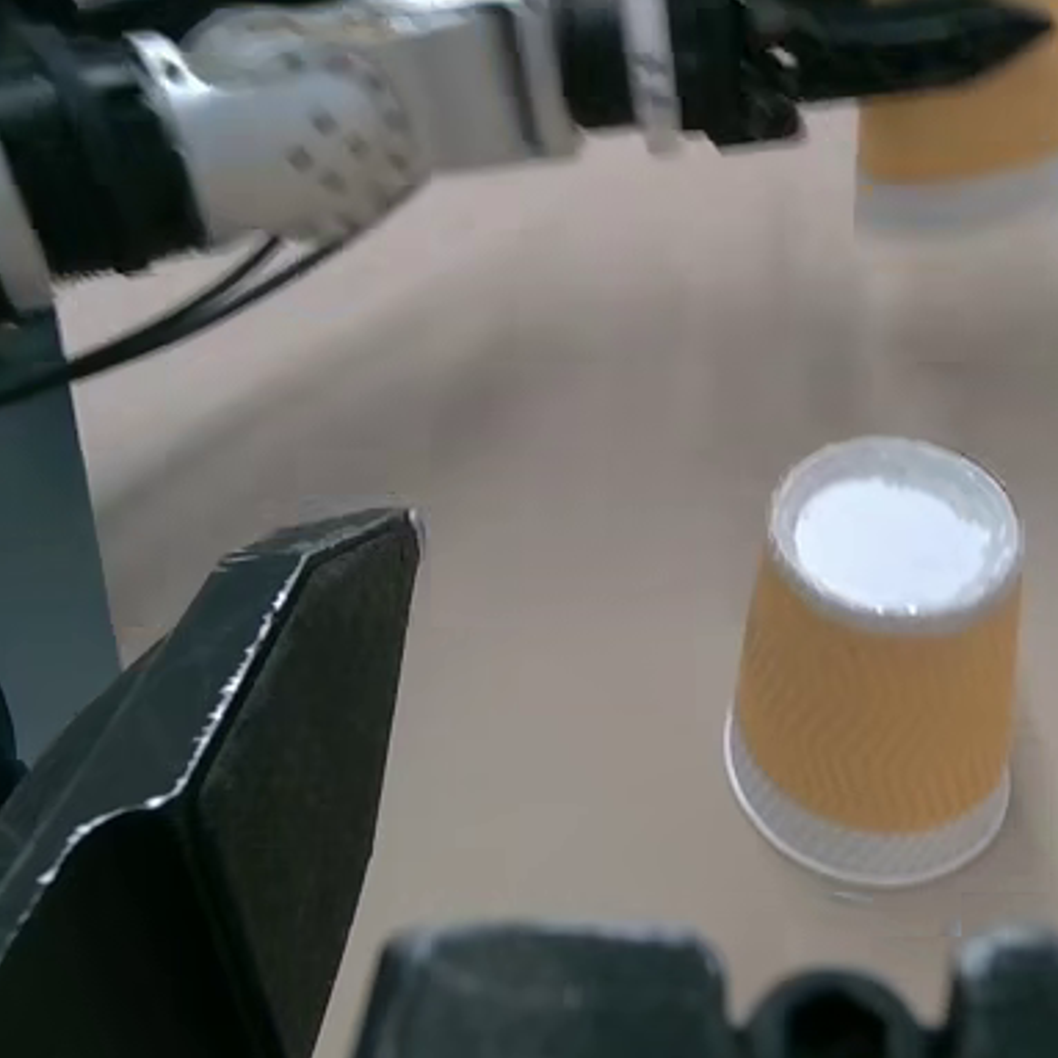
Report the depth value at the cup seen at [871, 727]. Measure in centimeters. Number only. 22.5
The cup seen at [871, 727] width, in centimeters? Number only. 5.8
Actual length of the cup seen at [871, 727], please. Measure in centimeters. Number only. 10.2
